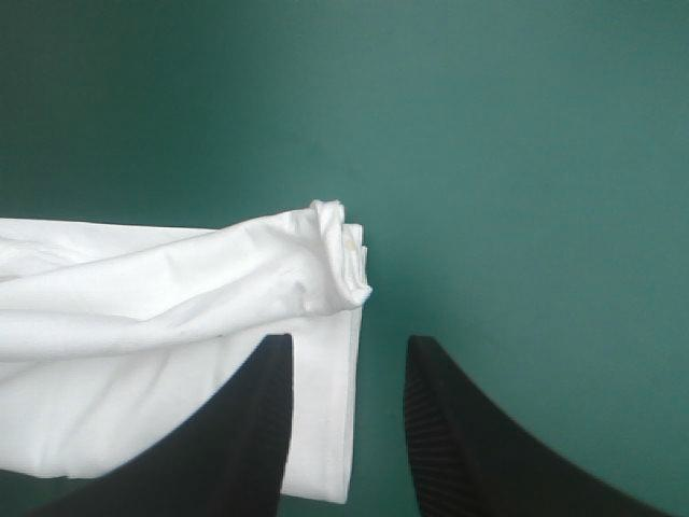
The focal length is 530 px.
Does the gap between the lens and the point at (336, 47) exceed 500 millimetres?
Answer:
No
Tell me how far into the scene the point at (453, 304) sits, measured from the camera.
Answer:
286 millimetres from the camera.
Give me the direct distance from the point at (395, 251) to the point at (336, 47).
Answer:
Approximately 120 millimetres.
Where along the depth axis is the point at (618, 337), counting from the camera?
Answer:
It's 275 millimetres away.
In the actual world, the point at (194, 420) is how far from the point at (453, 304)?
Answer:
It's about 219 millimetres.
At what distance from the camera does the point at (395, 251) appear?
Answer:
I'd say 291 millimetres.
